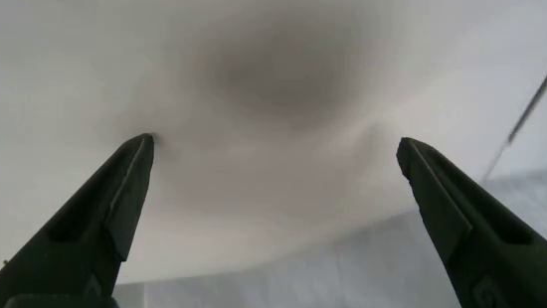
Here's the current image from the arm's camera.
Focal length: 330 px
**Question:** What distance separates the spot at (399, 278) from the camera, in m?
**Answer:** It's about 0.650 meters away.

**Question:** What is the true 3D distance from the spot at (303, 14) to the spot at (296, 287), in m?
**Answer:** 0.710 meters or so.

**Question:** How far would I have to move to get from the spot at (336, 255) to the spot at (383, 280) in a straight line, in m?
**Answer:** Estimated: 0.103 meters.

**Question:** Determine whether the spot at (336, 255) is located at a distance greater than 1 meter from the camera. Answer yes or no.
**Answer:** no

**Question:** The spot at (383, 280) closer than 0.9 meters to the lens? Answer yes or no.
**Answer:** yes

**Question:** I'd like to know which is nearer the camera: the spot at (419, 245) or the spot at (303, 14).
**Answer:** Closer: the spot at (303, 14)

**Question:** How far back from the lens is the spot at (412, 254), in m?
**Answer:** Close to 0.650 meters.

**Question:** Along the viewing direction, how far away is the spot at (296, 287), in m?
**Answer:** The spot at (296, 287) sits about 0.738 meters away.

